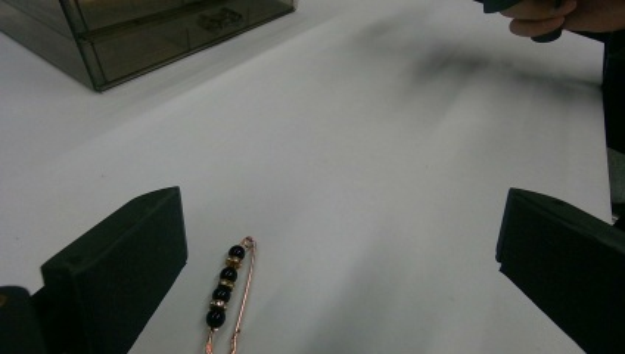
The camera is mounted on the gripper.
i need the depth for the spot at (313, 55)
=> ~295 mm
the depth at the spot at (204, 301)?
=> ~136 mm
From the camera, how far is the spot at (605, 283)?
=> ~62 mm
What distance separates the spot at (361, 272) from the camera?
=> ~158 mm
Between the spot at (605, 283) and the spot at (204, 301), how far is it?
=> ~131 mm
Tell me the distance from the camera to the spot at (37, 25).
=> ~202 mm
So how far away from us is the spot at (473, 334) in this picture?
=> ~146 mm
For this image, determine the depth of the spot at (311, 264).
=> ~156 mm
